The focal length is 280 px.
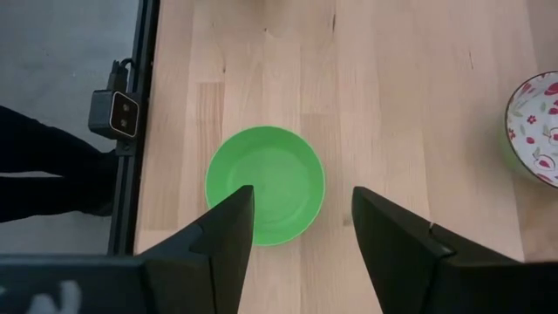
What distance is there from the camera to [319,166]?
28.2 cm

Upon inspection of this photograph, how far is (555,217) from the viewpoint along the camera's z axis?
11.95 inches

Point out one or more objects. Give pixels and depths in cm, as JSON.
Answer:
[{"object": "plain green bowl", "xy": [266, 184], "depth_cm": 32.5}]

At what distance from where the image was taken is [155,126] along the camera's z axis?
1.153ft

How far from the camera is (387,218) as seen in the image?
3.14 inches

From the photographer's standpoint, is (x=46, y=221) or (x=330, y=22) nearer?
(x=330, y=22)

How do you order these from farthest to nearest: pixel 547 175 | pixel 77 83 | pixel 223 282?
pixel 77 83, pixel 547 175, pixel 223 282

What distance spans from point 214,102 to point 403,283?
0.32m

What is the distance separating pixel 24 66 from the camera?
1.31 m

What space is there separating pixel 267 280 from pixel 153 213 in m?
0.15

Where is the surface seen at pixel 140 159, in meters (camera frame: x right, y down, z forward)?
(-0.170, 0.002, 0.346)

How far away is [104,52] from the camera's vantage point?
1.30 meters

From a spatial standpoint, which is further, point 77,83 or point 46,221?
point 77,83

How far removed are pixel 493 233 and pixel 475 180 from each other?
0.06m

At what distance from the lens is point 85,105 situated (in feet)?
4.10

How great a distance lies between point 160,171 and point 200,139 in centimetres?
6.1

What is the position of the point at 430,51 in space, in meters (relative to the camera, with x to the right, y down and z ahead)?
(0.189, -0.133, 0.348)

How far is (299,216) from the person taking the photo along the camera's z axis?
311 millimetres
